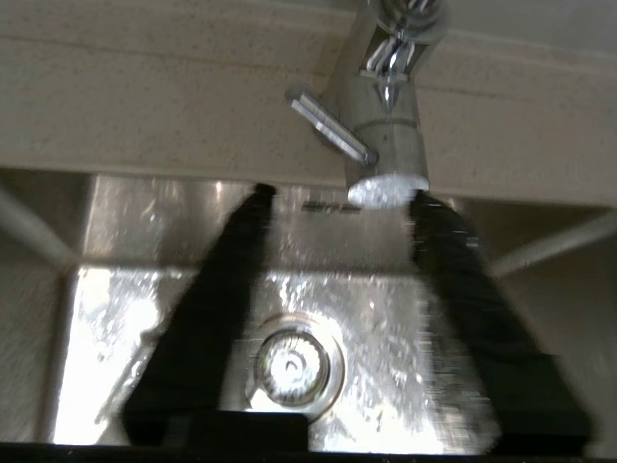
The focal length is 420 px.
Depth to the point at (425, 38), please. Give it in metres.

Approx. 0.213 metres

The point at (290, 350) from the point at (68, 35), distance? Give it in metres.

Approx. 0.339 metres

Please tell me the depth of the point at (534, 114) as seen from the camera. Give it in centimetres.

Approx. 34.0 centimetres

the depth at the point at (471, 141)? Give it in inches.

Approx. 12.7 inches

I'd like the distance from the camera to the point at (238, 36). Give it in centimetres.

Approx. 27.6 centimetres

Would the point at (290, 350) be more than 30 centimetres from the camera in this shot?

Yes

